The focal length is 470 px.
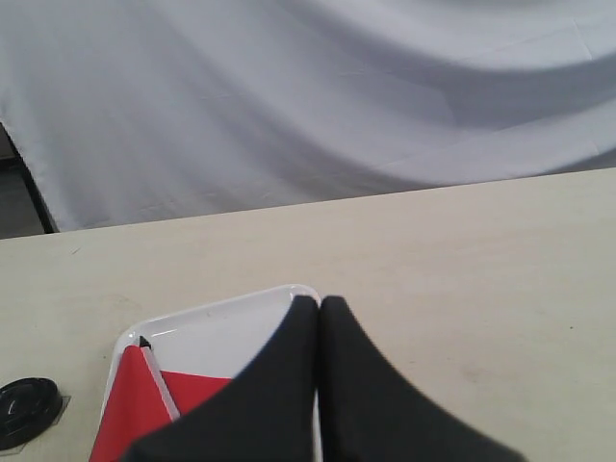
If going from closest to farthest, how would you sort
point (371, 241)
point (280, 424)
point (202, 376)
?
point (280, 424), point (202, 376), point (371, 241)

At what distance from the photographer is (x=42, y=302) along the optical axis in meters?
0.544

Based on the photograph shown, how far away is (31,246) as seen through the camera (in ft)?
2.234

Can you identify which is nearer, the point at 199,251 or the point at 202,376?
the point at 202,376

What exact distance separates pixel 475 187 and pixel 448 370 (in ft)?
1.164

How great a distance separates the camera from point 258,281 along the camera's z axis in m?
0.527

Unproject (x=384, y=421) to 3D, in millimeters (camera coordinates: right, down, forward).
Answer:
(10, 28, 64)

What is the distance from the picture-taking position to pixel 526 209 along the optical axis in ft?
1.955

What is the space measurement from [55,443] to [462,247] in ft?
1.398

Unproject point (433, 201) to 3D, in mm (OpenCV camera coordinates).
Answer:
(173, -14, 648)

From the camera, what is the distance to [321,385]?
0.321 ft

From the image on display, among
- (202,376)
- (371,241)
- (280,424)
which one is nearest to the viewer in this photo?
(280,424)

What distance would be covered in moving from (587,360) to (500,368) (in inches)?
2.58

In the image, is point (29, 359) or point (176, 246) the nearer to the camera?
point (29, 359)

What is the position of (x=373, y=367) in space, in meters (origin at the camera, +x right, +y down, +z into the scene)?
(0.012, 0.027, 0.083)

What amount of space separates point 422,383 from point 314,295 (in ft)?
0.484

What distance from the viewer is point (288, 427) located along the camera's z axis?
61 mm

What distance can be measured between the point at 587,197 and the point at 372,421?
640 mm

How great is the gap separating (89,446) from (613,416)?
37.4cm

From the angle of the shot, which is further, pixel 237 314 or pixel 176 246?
pixel 176 246

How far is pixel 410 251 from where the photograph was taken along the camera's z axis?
541 millimetres

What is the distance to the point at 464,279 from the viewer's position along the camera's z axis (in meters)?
0.483

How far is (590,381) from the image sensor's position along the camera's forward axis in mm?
354
